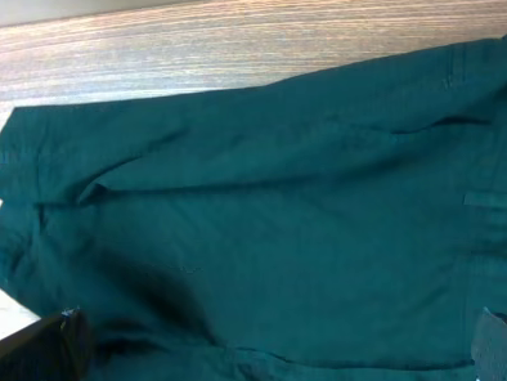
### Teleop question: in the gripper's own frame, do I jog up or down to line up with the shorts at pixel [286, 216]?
down

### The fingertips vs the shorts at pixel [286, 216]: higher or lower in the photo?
lower

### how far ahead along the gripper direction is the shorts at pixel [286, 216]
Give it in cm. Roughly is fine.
23 cm

